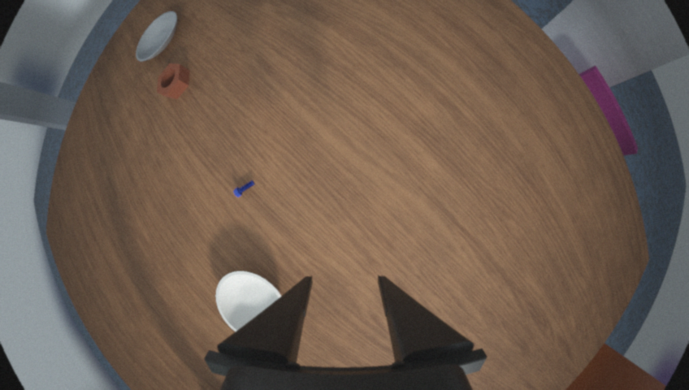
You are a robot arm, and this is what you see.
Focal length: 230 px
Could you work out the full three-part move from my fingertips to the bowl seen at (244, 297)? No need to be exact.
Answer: left: 103 millimeters, down: 70 millimeters, forward: 61 millimeters
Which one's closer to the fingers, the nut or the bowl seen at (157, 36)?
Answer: the nut
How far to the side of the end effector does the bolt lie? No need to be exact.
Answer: left: 94 millimeters
